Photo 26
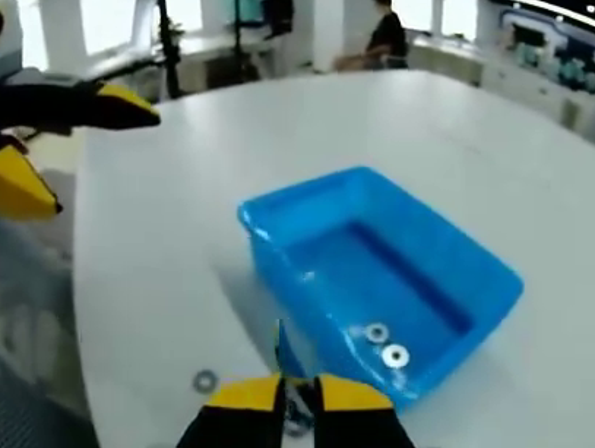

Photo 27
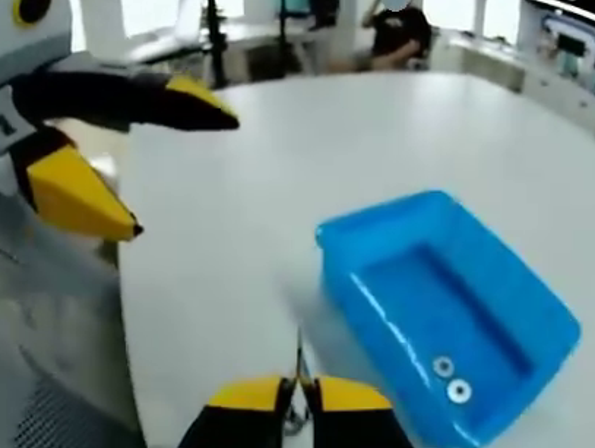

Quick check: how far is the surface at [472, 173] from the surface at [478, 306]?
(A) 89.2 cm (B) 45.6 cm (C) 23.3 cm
(C)
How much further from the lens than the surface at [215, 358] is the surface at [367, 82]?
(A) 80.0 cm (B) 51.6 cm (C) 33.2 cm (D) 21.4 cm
(B)
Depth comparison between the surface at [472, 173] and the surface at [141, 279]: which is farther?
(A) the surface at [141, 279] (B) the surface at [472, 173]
(B)
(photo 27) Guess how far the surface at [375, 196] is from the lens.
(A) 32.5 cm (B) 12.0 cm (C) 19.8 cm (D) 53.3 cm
(A)
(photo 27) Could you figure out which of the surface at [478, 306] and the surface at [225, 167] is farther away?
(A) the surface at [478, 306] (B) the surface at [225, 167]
(B)
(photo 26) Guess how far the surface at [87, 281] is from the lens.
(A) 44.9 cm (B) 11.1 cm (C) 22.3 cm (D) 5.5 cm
(C)
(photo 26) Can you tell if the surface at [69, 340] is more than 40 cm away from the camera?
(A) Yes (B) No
(B)
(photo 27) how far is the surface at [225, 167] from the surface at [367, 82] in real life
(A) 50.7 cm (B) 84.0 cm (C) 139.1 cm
(A)
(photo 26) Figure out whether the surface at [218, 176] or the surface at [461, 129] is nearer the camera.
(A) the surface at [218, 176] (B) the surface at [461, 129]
(A)
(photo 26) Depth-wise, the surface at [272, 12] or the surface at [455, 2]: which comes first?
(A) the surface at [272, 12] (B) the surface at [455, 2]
(A)
